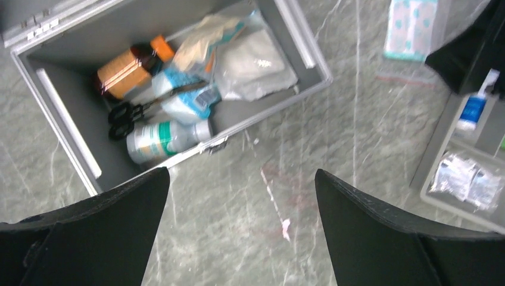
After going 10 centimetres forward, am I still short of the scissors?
Yes
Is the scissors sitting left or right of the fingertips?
Should be left.
